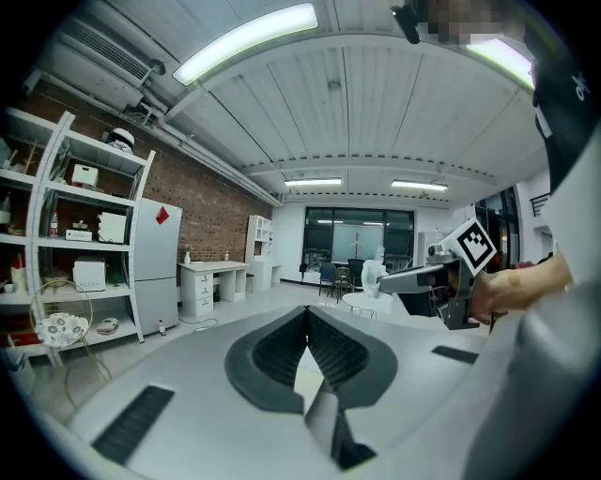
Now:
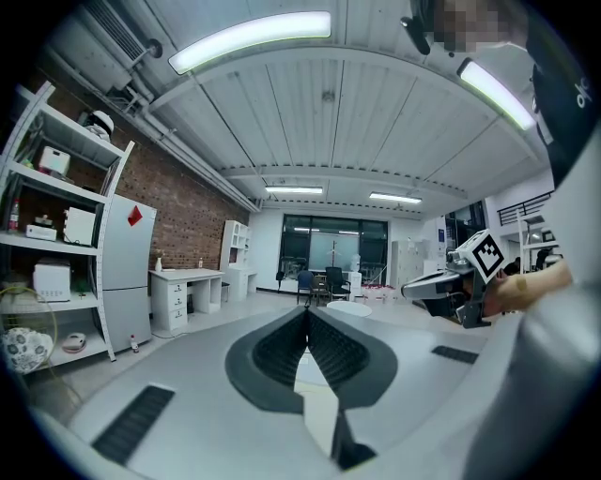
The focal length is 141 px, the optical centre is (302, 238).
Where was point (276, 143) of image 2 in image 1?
[290, 138]
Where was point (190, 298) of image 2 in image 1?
[216, 288]
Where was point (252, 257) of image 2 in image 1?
[276, 249]
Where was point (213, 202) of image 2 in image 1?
[236, 199]
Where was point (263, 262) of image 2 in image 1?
[287, 255]
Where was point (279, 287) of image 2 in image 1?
[302, 278]
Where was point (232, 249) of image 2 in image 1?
[256, 243]
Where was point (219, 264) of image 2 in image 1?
[244, 257]
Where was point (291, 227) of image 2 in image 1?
[314, 219]
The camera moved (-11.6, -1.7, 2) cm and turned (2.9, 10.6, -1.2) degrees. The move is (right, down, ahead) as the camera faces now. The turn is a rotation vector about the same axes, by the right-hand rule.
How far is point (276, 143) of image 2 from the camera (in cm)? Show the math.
Same point in image 1: (290, 138)
Lens distortion: too large to triangulate
Estimated depth ≈ 198.7 cm
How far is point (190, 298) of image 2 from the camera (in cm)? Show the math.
Same point in image 1: (216, 288)
Lens distortion: too large to triangulate
Estimated depth ≈ 212.8 cm
